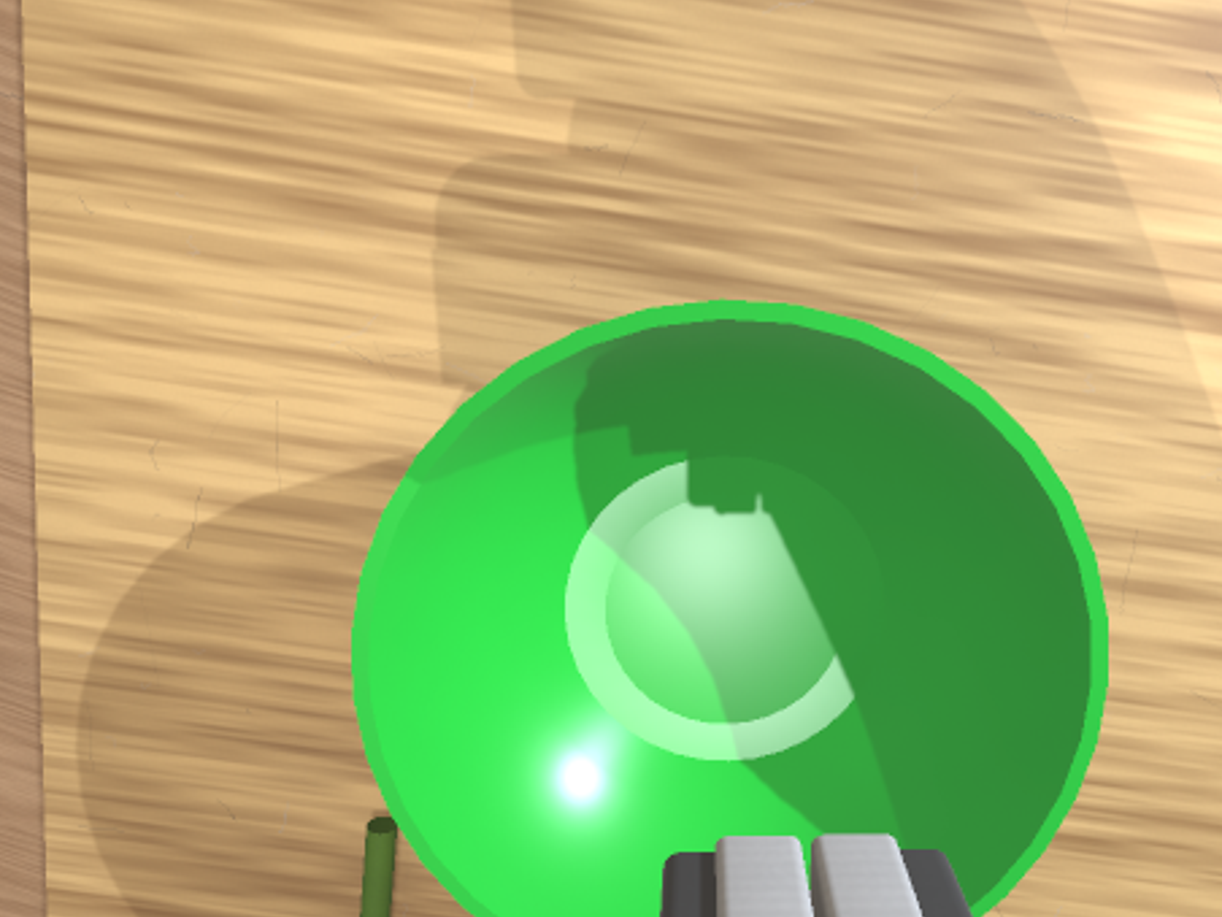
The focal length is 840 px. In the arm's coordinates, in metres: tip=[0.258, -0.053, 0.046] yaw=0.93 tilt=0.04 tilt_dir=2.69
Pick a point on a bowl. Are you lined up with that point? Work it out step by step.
Bowl: pixel (723, 623)
Where the gripper would land: (754, 597)
Gap right in the image: about -0.007 m
Gap up in the image: about -0.006 m
Image right, in the arm's axes = (cos(yaw), sin(yaw)) = (cos(0.93), sin(0.93)) = (0.598, 0.802)
Image up, in the arm's axes = (-sin(yaw), cos(yaw)) = (-0.802, 0.598)
Move = gap right * image right + gap up * image up = -0.007 * (0.598, 0.802) + (-0.006) * (-0.802, 0.598) = (0.001, -0.009) m
Target = tip + move = (0.258, -0.053) + (0.001, -0.009) = (0.259, -0.062) m
Distance to move = sqrt(0.001^2 + (-0.009)^2) = 0.009 m
Lined up (within 0.02 m)? 0.009 < 0.02, so yes
